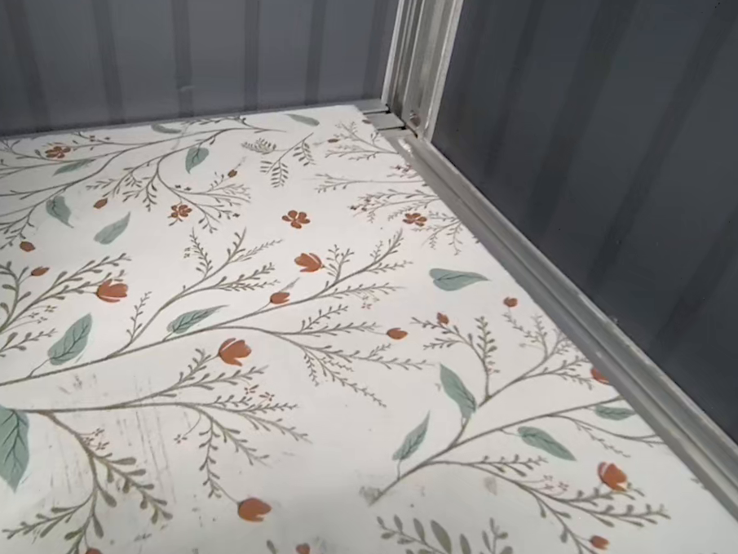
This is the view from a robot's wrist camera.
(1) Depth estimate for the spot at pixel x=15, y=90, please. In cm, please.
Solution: ~38.8 cm
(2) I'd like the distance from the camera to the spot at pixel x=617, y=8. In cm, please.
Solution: ~34.0 cm
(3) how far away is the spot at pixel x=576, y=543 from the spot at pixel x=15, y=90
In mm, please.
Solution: ~446 mm
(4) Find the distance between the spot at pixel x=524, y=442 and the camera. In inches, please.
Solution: ~9.6 in
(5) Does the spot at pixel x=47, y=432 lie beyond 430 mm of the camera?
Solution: no
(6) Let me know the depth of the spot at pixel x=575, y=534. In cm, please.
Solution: ~21.5 cm
